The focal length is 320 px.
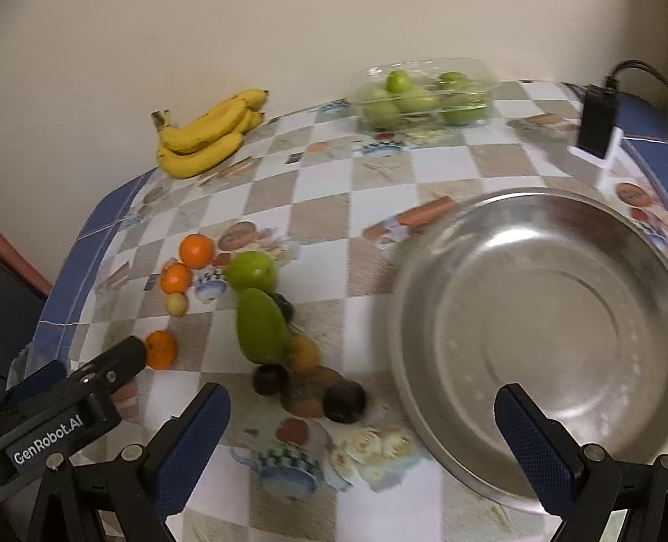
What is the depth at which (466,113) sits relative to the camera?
31.8 cm

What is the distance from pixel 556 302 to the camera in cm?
19.0

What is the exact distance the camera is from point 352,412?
178 millimetres

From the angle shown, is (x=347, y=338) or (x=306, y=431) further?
(x=347, y=338)

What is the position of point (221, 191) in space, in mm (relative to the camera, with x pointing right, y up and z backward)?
(-157, 112, -408)

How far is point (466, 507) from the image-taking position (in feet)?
0.447

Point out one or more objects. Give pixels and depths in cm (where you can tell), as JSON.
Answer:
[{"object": "yellow-orange fruit", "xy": [304, 354], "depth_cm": 21.2}, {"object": "steel bowl", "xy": [541, 339], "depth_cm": 18.1}, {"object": "mango", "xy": [261, 326], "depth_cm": 20.8}, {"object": "cable", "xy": [635, 64]}]

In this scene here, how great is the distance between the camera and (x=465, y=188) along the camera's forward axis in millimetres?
279

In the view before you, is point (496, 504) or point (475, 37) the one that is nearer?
point (496, 504)

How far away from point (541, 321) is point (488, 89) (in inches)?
10.38

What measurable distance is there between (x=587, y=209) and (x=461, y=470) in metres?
0.221

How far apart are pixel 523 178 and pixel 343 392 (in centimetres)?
26.5

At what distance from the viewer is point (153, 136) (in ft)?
1.772

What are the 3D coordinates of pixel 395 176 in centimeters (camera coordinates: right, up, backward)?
(6.3, 10.0, -31.4)

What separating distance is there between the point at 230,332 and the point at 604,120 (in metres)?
0.402

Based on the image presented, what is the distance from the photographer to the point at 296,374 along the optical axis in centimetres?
22.7

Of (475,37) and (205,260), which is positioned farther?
(475,37)

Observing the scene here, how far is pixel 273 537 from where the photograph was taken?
6.15 inches
